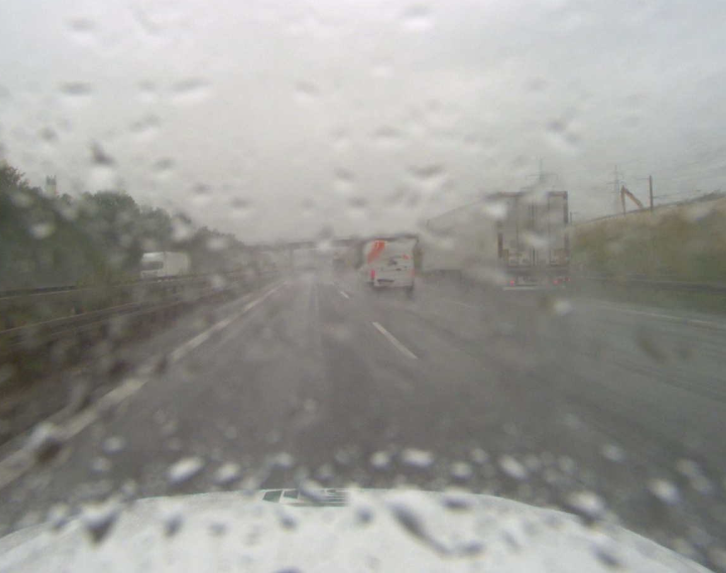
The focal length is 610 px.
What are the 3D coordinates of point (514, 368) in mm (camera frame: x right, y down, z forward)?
(5149, 2773, 22153)

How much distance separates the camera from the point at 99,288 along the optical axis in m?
12.1

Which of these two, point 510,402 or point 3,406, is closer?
point 3,406

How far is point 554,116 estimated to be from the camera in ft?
71.7

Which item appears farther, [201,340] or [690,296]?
[690,296]

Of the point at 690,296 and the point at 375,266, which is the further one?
the point at 375,266

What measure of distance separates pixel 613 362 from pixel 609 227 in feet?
15.0

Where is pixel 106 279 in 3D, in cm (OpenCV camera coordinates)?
(-550, -16, 1252)

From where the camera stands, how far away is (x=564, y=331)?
22.1m

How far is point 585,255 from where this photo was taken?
2232 cm

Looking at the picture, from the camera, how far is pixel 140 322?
12909mm

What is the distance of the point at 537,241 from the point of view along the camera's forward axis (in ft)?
73.7

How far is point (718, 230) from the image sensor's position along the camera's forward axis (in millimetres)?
29722

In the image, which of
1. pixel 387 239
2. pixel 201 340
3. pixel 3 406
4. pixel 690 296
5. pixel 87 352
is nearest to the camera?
pixel 3 406

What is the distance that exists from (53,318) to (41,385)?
7.97 ft

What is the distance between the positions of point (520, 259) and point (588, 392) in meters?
4.95

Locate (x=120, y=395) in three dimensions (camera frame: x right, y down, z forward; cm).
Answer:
(-292, 127, 708)

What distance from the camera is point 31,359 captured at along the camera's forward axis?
8.61 m

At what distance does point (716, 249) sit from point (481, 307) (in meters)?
12.0

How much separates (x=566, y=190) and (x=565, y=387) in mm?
6694

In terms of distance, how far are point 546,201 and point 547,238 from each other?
132 cm

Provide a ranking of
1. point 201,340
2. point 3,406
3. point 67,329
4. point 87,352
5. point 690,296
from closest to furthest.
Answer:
point 3,406, point 67,329, point 87,352, point 201,340, point 690,296

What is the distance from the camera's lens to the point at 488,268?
2452cm
